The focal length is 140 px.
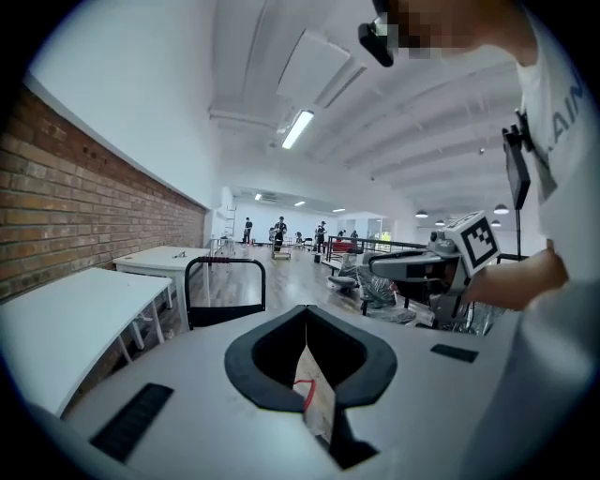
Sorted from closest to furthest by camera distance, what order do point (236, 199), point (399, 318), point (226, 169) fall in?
point (399, 318), point (226, 169), point (236, 199)

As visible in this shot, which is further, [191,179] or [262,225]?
[262,225]

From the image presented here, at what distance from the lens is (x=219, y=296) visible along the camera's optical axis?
1.812 m

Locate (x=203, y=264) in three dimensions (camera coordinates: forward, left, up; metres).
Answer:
(1.396, 1.110, -0.302)

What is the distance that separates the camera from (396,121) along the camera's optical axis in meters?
2.135

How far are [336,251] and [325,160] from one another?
2.974m

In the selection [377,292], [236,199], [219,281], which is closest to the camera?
[377,292]

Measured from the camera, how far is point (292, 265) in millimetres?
4159

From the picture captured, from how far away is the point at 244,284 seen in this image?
7.923 feet

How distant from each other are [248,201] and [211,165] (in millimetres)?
2595

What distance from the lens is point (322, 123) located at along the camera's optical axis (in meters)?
2.548

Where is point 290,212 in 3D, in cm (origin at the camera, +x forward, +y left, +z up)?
(526.9, 46.2, 97.8)

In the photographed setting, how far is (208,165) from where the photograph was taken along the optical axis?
2.262 meters

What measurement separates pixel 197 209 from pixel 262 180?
1836 mm

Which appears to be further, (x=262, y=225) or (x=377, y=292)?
(x=262, y=225)

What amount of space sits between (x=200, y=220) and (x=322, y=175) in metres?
3.600

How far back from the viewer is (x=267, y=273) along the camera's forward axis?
10.565 ft

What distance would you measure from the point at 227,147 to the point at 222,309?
3.909 m

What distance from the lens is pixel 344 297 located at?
223.0cm

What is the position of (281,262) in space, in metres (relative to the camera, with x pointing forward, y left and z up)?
(4.407, 0.654, -0.787)

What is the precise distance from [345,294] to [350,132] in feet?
11.429

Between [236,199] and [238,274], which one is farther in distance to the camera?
[236,199]

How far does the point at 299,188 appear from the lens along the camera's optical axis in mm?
4001
